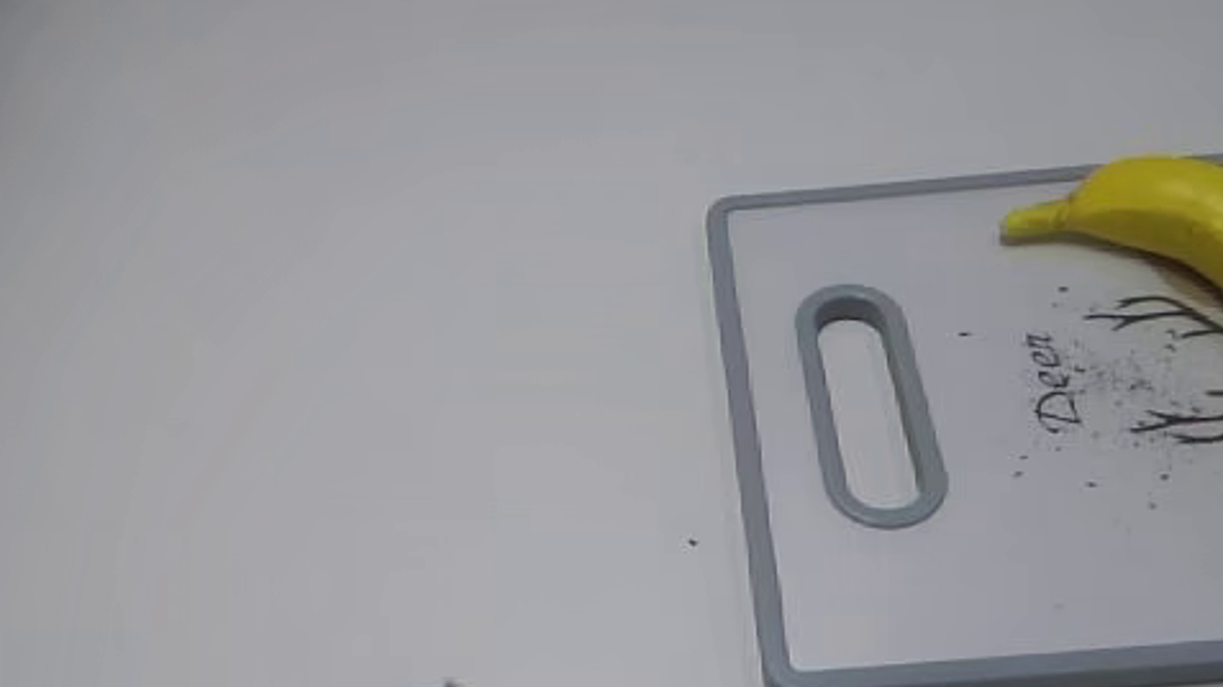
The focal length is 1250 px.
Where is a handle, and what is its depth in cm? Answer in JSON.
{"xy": [849, 301], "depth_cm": 46.9}
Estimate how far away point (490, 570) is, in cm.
40.8
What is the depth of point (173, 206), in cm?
53.4
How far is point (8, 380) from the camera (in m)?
0.474
